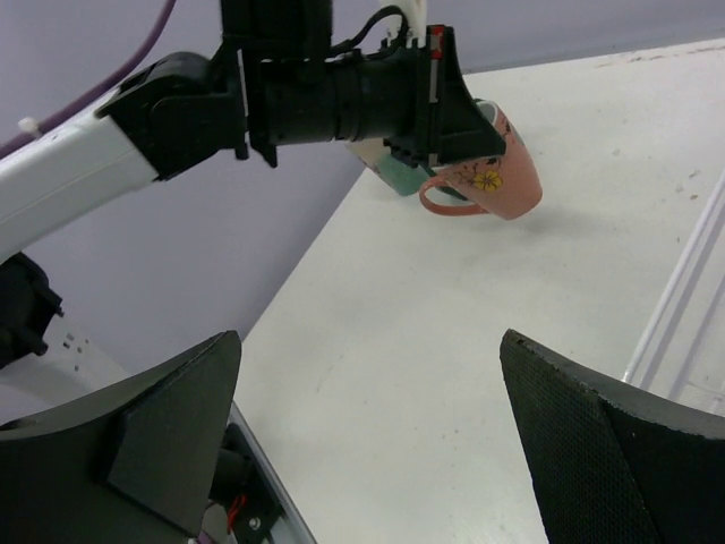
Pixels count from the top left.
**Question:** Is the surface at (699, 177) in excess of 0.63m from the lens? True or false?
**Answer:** false

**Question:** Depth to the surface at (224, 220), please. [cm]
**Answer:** roughly 78.4cm

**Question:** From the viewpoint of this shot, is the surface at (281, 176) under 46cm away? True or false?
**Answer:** false

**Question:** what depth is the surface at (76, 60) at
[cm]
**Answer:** roughly 61.4cm

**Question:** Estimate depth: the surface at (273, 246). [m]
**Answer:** roughly 0.846m

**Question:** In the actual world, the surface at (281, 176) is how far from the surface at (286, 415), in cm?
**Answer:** roughly 42.7cm

